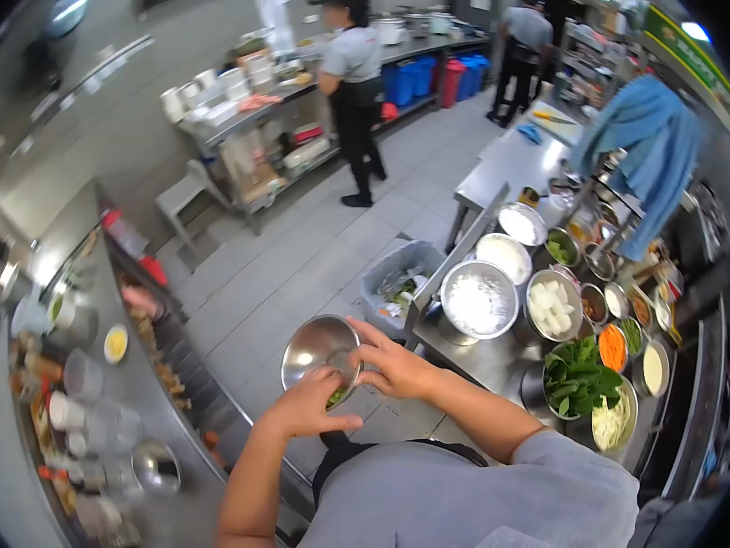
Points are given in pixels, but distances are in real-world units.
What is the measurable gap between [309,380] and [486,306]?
422mm

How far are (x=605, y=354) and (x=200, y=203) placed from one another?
2.529 m

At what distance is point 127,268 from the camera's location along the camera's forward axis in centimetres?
97.5

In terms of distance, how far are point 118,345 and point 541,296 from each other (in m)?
1.146

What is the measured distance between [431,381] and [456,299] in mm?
271

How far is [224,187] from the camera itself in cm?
171.2

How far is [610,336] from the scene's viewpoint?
21.56 inches

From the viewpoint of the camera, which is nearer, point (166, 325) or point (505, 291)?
point (505, 291)

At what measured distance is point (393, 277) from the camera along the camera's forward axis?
50.62 inches

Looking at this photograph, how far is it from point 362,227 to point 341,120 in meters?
0.754

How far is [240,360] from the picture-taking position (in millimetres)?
1475

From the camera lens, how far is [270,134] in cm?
188.4

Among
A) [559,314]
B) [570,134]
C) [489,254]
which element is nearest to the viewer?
[559,314]

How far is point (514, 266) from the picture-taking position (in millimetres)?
677

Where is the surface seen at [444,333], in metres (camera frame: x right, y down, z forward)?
(0.200, 0.146, 0.674)

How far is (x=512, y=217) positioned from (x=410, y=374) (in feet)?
1.938

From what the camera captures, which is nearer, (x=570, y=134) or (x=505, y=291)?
(x=505, y=291)

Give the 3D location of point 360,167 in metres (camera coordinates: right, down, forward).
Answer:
(-0.028, -0.726, 1.826)

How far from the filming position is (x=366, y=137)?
174.4 centimetres

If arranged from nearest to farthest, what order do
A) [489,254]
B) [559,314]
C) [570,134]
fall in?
[559,314]
[489,254]
[570,134]

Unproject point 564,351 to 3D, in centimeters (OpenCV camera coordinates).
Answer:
(41.3, 15.5, 45.5)

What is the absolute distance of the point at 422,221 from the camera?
181.6cm
